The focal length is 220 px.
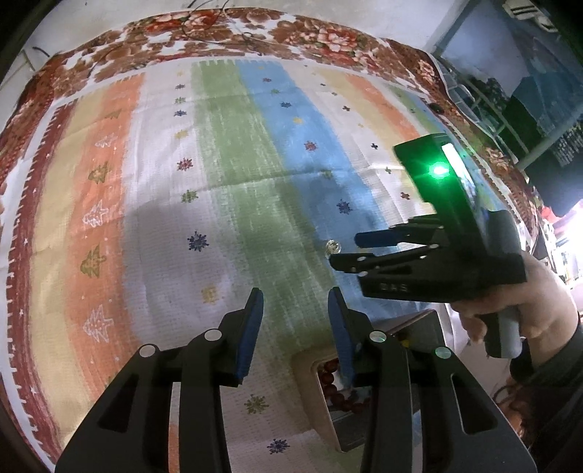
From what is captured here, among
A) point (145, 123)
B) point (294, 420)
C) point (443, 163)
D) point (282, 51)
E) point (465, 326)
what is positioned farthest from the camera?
point (282, 51)

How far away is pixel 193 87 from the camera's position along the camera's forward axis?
1.076ft

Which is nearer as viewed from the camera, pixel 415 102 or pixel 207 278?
pixel 207 278

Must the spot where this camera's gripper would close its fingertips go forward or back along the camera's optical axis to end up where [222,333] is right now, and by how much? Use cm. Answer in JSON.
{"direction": "back", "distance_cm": 5.1}

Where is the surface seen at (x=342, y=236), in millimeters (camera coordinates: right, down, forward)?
(60, -5, 279)

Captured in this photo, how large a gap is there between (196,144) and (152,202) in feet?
0.355

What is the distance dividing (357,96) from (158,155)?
1.591 feet

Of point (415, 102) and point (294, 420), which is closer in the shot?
point (294, 420)

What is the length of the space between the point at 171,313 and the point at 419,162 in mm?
234

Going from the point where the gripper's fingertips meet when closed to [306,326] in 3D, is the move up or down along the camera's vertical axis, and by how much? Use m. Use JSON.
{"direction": "down", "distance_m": 0.055}

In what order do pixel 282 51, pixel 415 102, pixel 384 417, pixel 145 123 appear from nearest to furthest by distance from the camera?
pixel 384 417, pixel 145 123, pixel 282 51, pixel 415 102

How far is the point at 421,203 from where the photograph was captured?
0.356 m

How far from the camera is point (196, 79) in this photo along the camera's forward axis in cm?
34.1

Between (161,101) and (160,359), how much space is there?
0.421 metres

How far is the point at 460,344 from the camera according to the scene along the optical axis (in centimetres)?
25.9

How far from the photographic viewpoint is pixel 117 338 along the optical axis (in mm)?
150

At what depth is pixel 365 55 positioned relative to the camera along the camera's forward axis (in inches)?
26.07

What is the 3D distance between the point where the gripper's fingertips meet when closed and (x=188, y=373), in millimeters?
81

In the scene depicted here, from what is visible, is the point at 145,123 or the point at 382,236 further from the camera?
the point at 145,123

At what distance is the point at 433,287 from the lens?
4.61 inches

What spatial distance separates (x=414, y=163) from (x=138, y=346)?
10.43 inches

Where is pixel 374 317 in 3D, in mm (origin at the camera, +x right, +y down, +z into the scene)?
(94, 92, 244)

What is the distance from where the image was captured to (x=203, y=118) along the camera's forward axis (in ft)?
0.976

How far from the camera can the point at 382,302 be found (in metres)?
0.253

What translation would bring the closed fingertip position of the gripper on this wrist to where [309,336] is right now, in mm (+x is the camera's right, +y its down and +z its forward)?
(15, 65, 87)

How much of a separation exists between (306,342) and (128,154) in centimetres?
33.8

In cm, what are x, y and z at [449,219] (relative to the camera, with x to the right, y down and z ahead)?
(9.0, -1.2, 10.8)
